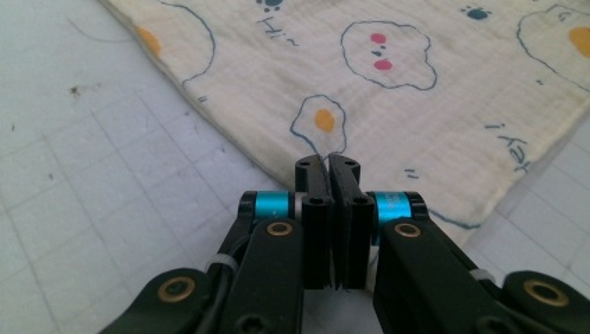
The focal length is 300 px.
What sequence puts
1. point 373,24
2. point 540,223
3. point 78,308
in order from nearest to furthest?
point 78,308, point 540,223, point 373,24

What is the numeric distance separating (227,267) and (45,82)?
0.14 m

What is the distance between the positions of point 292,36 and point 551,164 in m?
0.14

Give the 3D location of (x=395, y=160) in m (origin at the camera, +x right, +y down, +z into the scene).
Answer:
(0.043, -0.003, 0.129)

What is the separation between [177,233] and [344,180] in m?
0.06

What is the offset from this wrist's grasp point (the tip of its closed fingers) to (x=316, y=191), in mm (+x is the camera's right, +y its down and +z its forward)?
(-4, -1, -32)

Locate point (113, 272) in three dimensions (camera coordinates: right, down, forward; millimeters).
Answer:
(-60, 35, 99)

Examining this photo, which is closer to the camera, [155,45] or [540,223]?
[540,223]

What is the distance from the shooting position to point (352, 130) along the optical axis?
0.14 metres

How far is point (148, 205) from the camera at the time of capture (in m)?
0.11

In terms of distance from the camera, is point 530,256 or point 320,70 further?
point 320,70

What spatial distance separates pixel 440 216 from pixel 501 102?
0.255ft

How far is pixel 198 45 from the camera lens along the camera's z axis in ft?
0.52

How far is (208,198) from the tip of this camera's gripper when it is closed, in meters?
0.04

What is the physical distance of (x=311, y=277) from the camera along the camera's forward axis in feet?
0.26

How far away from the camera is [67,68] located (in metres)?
0.14

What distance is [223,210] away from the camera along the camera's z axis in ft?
0.37

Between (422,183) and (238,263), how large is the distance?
3.39 inches

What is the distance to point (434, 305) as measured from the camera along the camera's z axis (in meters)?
0.05

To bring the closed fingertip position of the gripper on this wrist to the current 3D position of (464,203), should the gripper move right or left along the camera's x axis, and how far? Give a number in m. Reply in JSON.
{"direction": "right", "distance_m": 0.058}

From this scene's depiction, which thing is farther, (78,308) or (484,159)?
(484,159)

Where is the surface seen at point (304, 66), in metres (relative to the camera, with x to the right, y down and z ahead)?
(0.004, -0.052, 0.155)

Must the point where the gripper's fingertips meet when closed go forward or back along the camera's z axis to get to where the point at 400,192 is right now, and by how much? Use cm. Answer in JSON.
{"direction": "back", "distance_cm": 3.0}

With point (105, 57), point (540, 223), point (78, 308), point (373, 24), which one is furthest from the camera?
point (373, 24)

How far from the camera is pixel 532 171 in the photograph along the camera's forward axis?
131 mm

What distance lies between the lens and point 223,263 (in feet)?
0.22

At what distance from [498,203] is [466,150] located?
2.6 centimetres
